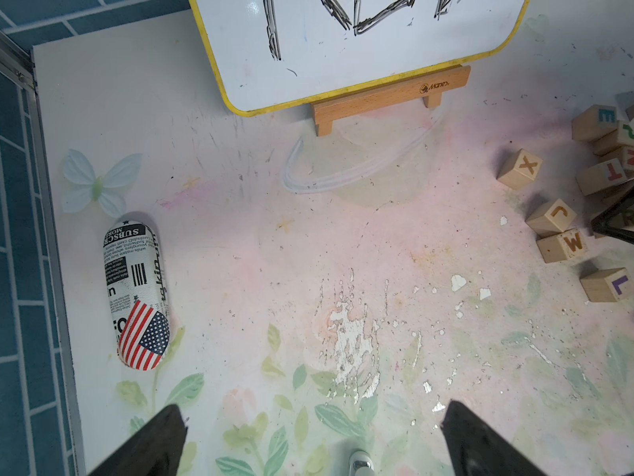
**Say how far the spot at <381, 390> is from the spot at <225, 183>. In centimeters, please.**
31.0

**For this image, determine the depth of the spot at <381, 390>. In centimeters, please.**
30.7

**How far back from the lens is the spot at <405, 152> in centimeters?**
36.6

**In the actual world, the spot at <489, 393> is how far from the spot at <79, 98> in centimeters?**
64.5

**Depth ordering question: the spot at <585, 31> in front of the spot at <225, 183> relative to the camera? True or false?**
false

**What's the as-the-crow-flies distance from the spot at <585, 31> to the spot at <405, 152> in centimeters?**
32.2

